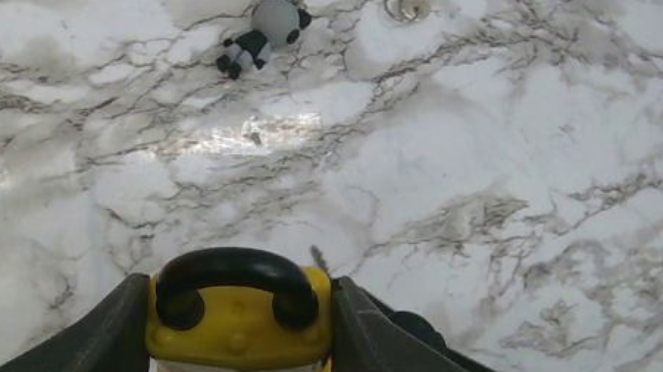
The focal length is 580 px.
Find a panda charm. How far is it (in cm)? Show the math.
Location: (280, 21)
Edges: (226, 72), (294, 5)
Apparent span = sqrt((294 - 226)**2 + (72 - 5)**2) = 95 px
True span ~ 5.3 cm
Distance from the camera = focal length * true span / apparent span = 580 * 5.3 / 95 = 32.4 cm
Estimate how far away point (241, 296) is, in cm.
13.8
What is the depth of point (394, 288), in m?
0.368
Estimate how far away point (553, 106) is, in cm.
41.6
